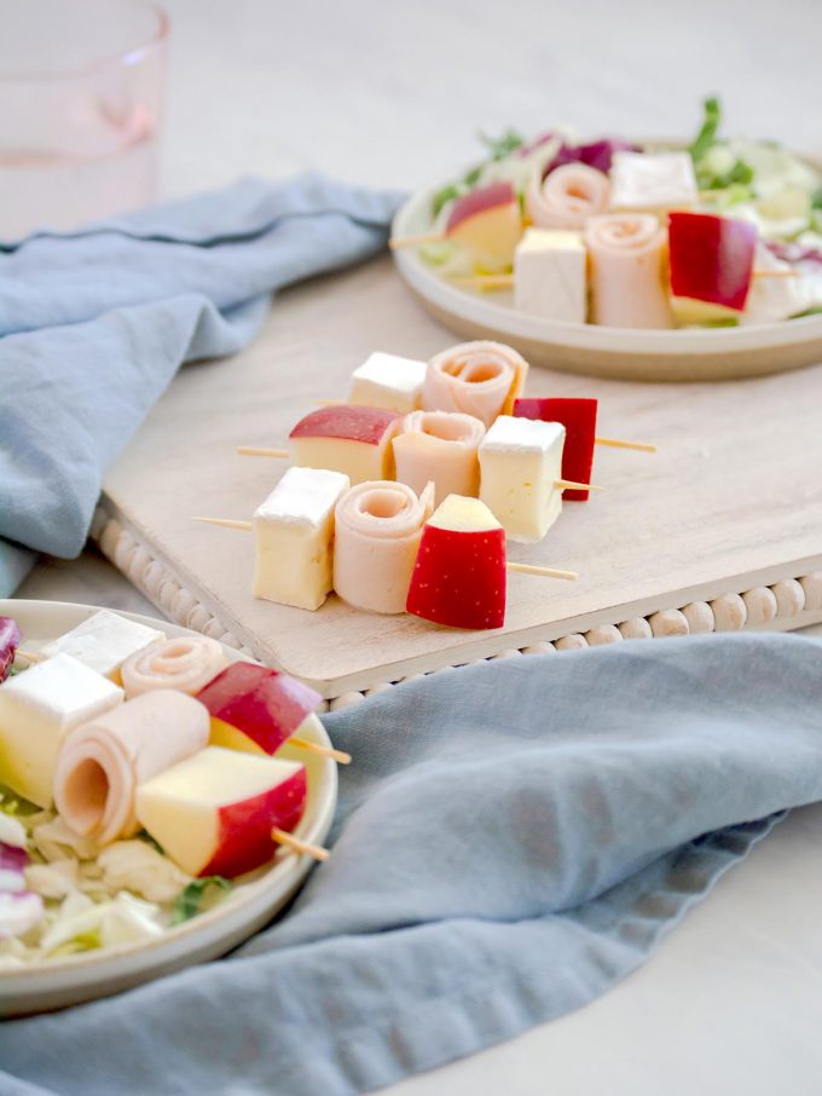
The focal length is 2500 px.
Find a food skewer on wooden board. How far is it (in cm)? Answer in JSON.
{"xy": [510, 565], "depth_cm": 62.3}
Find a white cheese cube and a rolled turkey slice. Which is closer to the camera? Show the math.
White cheese cube: pixel (297, 537), depth ≈ 61.7 cm
Rolled turkey slice: pixel (123, 760), depth ≈ 53.9 cm
Depths: 53.9 < 61.7
Answer: rolled turkey slice
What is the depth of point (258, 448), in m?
0.714
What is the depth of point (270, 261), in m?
0.811
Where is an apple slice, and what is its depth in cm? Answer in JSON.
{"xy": [221, 809], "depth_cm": 53.1}
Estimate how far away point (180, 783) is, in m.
0.540
